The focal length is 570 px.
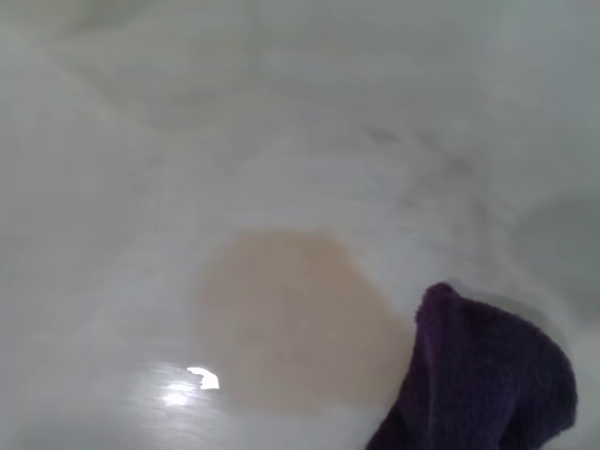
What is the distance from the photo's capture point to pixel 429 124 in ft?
0.72

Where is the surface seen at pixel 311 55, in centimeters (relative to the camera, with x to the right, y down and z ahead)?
(0.2, -6.8, 22.7)

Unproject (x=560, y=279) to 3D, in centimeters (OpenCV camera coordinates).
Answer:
(9.2, 1.9, 20.8)

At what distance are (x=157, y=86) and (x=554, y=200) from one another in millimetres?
159

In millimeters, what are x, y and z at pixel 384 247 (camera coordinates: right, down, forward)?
(30, 8, 214)

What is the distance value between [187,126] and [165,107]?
0.01 m

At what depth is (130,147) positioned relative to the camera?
224mm

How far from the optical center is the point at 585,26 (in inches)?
8.73

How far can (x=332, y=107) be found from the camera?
223 millimetres

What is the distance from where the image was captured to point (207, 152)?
22.3 centimetres

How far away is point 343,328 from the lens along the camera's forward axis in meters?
0.21

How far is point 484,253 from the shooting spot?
0.692 feet

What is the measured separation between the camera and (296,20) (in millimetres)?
230

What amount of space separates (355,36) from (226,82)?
5.5 cm

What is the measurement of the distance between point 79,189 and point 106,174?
0.039 ft

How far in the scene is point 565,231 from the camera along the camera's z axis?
210 millimetres

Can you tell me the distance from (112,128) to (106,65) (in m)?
0.03

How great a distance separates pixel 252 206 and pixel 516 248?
100 mm
